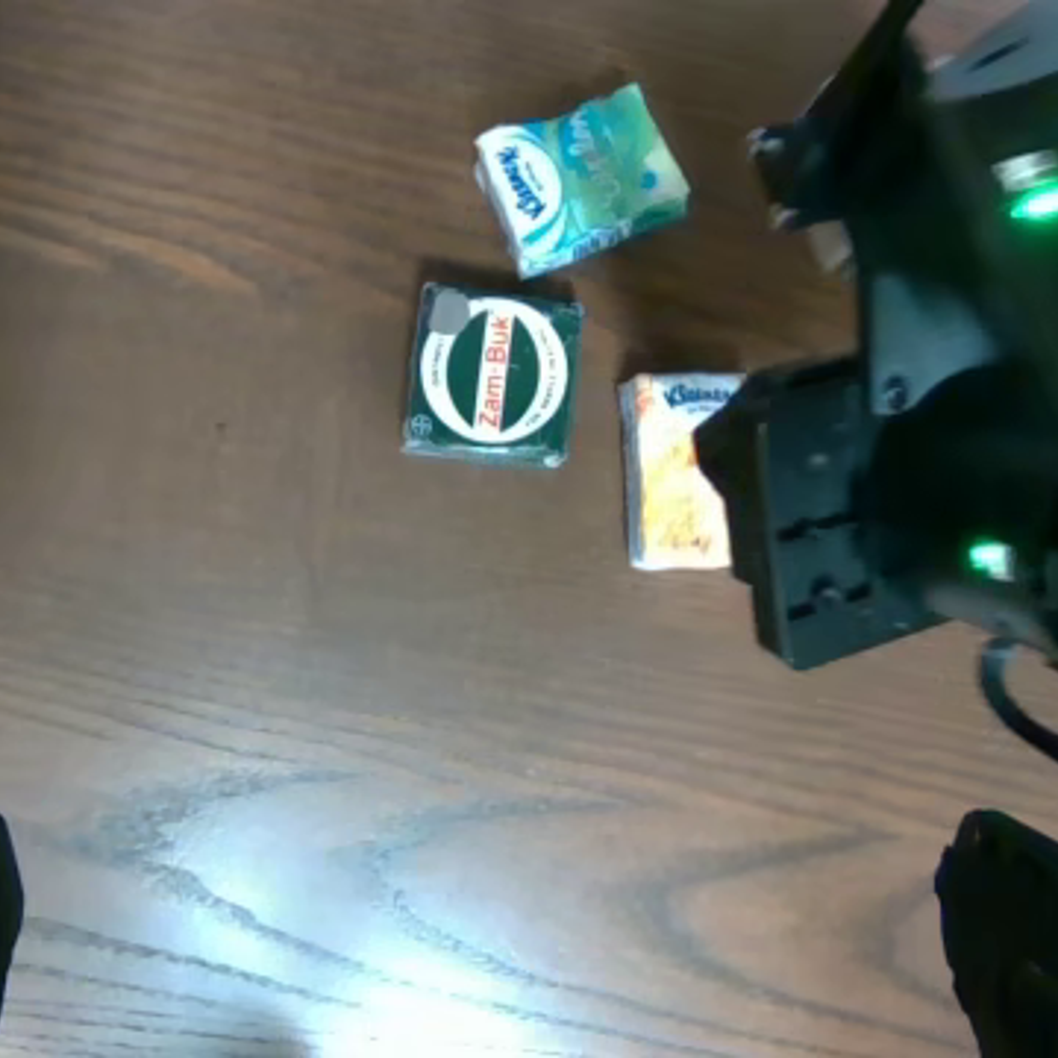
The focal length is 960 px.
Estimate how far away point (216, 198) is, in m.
0.379
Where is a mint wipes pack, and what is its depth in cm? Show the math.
Position in the image: (577, 174)
Edge pixels: (497, 211), (662, 142)
Size in pixels = sqrt((662 - 497)^2 + (211 - 142)^2) = 179 px
Real size: about 7.0 cm
Depth = focal length * real size / size in pixels = 960 * 7.0 / 179 = 37.5 cm
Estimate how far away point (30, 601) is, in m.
0.363
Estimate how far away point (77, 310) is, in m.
0.371
